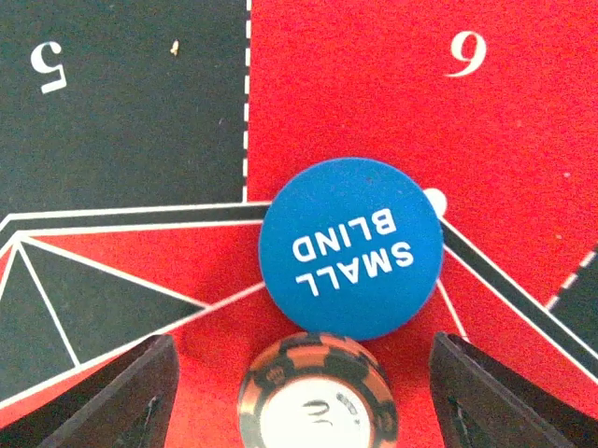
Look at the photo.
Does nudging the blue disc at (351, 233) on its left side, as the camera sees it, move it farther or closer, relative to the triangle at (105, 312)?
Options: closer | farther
farther
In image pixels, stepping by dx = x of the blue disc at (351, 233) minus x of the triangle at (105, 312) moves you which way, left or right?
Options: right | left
right
